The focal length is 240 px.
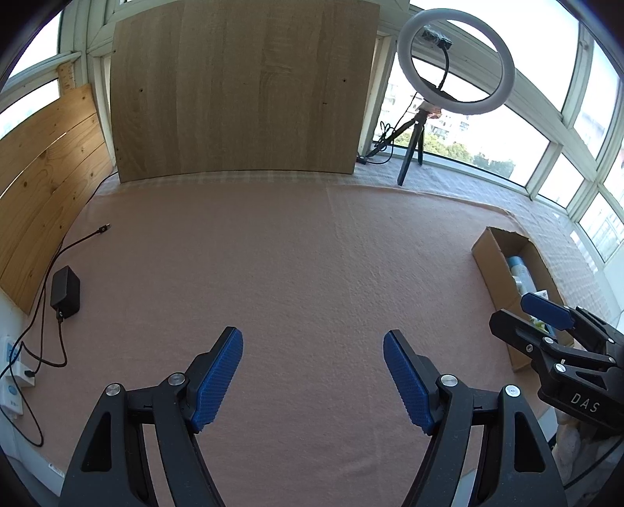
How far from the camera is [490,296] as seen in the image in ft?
1.094

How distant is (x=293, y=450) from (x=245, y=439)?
0.048 meters

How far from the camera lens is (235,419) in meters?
0.192

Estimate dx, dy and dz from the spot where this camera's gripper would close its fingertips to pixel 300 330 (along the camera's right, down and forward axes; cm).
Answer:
(-1.4, 3.9, 13.4)

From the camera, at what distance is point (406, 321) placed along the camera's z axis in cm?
28.8

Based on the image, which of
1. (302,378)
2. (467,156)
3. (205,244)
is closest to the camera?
(302,378)

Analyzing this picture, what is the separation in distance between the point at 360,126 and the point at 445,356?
0.446 meters

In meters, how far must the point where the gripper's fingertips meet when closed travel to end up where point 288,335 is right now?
0.138

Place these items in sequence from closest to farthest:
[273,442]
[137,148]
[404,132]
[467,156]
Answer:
[273,442] → [137,148] → [404,132] → [467,156]

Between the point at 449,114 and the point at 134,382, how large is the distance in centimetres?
92.7

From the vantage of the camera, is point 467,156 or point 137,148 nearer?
point 137,148

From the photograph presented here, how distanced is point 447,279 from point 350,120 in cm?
35.5

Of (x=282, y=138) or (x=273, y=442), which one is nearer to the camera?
(x=273, y=442)

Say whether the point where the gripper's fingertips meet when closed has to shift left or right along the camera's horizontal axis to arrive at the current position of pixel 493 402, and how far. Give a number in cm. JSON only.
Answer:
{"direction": "right", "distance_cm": 6.4}

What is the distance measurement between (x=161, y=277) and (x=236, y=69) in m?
0.386

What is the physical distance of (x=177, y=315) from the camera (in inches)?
9.89

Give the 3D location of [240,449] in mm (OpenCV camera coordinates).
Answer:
(-70, 177, 173)

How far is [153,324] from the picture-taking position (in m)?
0.238

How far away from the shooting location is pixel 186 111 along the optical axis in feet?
1.148

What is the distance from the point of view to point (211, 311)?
263mm

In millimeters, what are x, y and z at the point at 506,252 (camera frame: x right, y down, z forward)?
(418, -28, 396)

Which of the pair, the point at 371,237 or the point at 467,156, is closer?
the point at 371,237

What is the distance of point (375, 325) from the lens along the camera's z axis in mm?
280

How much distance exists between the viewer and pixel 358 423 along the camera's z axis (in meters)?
0.204

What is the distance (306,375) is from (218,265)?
0.181 meters

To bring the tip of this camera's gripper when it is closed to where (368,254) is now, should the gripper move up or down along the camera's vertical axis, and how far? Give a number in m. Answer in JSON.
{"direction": "up", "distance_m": 0.052}

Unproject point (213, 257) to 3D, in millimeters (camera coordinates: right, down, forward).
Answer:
(-138, -12, 313)
